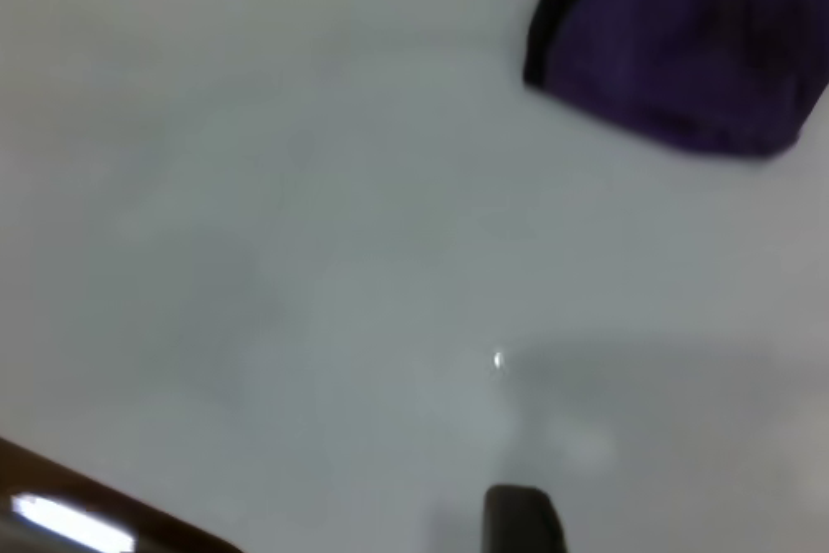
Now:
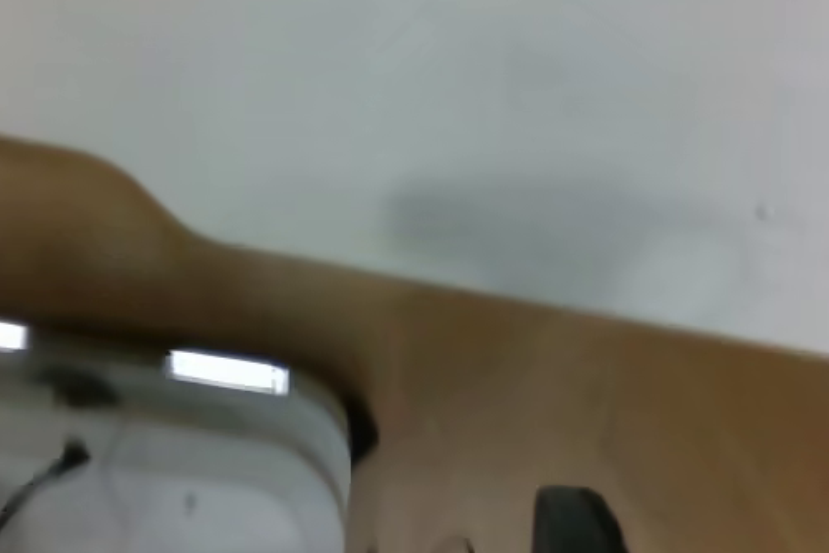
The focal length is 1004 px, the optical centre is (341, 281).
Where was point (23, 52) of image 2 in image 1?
[181, 423]
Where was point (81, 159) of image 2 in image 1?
[208, 540]
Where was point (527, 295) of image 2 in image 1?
out of view
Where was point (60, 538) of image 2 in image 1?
out of view
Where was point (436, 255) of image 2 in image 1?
out of view
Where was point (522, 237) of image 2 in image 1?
out of view
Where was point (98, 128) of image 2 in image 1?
[232, 514]
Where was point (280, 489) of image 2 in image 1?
out of view
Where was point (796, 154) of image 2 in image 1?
out of view
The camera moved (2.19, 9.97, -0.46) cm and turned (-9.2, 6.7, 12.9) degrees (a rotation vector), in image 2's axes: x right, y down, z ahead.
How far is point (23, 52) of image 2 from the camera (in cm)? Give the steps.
In image 1: (181, 423)
Lens distortion: small
Corrected for the turn = (181, 423) rotated by (9.2, -6.7, -12.9) degrees = (80, 309)
Parallax in y = 309 − 52 = 257 px
Pixels from centre = 309 − 281 = 28 px
Depth = (focal length × move down − pixels from centre × move ahead) / parallax = (1004 × 9.97 − 28 × (-0.46)) / 257 = (10009.88 − (-12.88)) / 257 = 10022.76 / 257 = 39.0 cm
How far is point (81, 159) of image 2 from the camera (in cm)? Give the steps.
In image 1: (208, 540)
Lens distortion: small
Corrected for the turn = (208, 540) rotated by (9.2, -6.7, -12.9) degrees = (136, 414)
Parallax in y = 414 − 159 = 255 px
Pixels from centre = 414 − 281 = 133 px
Depth = (focal length × move down − pixels from centre × move ahead) / parallax = (1004 × 9.97 − 133 × (-0.46)) / 255 = (10009.88 − (-61.18)) / 255 = 10071.06 / 255 = 39.5 cm
